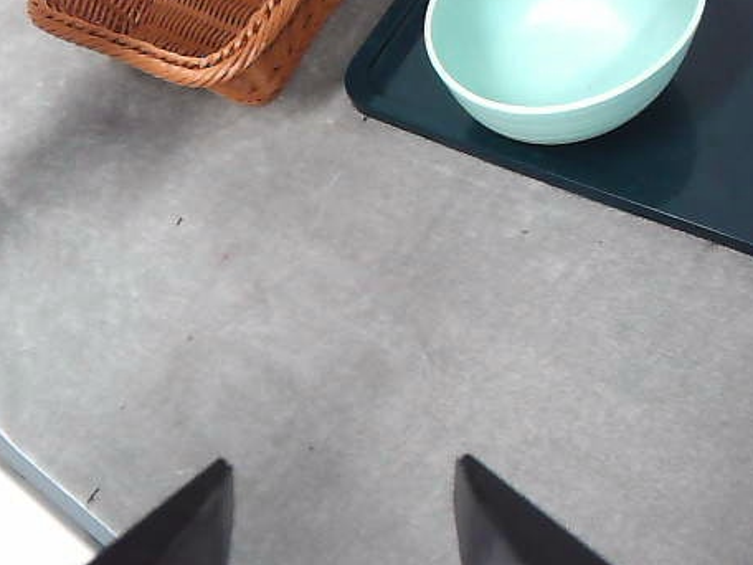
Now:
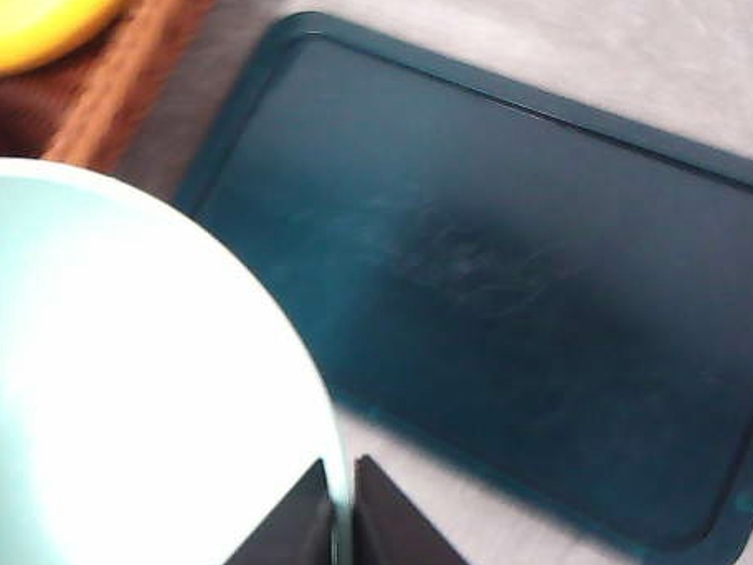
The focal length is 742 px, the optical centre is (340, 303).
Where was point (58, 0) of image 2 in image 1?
out of view
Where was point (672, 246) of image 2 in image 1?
out of view
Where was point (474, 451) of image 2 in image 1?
[622, 181]
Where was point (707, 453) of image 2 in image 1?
out of view
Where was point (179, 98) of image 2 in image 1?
out of view
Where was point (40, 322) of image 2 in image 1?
out of view
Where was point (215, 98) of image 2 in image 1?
out of view
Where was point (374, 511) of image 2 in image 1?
on the gripper
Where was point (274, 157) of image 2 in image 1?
out of view
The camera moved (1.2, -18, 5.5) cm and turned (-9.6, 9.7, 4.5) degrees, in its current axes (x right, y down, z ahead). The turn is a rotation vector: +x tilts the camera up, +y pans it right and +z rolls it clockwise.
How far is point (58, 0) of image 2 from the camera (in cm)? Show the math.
In image 1: out of view, so can't triangulate
Depth by eye ≈ 32.4 cm
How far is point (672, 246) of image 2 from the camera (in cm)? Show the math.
In image 1: out of view, so can't triangulate
Depth by eye ≈ 29.4 cm
